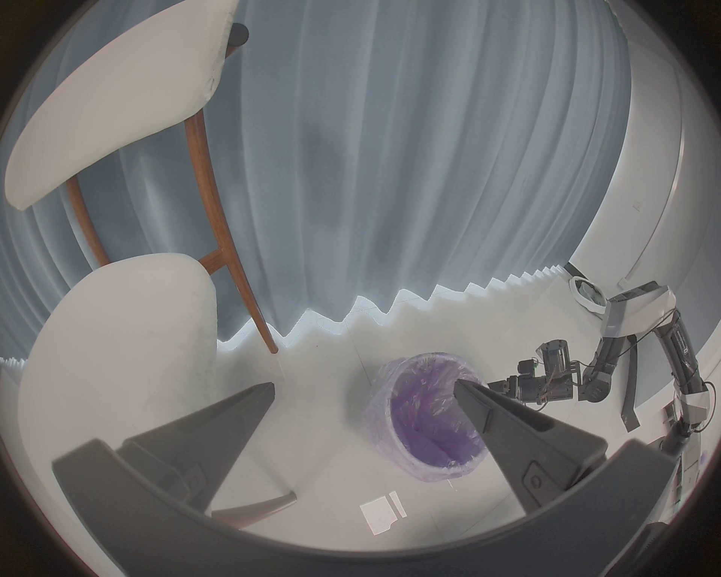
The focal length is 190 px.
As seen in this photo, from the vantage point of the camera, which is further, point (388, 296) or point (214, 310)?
point (388, 296)

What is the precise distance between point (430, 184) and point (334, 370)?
578mm

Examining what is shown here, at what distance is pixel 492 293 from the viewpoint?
968 mm

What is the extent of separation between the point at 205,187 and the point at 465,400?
36.8 cm

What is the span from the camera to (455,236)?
0.608m

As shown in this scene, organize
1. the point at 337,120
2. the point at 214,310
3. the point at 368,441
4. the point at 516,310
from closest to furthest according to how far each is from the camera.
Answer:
the point at 214,310
the point at 337,120
the point at 368,441
the point at 516,310

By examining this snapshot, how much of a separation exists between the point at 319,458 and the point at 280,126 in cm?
73.8

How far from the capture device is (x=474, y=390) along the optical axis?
71 mm

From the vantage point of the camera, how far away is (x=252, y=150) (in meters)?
0.256

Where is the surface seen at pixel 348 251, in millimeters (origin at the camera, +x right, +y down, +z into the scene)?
(-28, -92, 471)

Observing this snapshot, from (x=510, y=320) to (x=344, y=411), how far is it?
884 millimetres

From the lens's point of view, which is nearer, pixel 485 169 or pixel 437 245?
pixel 485 169

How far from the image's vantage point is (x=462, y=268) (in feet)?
2.676

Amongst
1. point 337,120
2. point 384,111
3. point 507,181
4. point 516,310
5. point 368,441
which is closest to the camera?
point 337,120

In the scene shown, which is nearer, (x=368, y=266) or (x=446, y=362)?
(x=446, y=362)

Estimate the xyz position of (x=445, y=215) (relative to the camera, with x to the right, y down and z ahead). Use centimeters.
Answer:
(28.3, -24.3, 59.0)

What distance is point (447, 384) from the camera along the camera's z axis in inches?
14.14

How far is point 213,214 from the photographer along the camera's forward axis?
0.252 m

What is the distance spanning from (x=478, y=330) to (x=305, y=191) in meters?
0.835

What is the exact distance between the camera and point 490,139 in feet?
1.271

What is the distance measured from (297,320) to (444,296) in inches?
26.66

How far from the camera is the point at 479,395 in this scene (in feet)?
0.218

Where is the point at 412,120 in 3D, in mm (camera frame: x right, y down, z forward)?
(117, -380, 344)
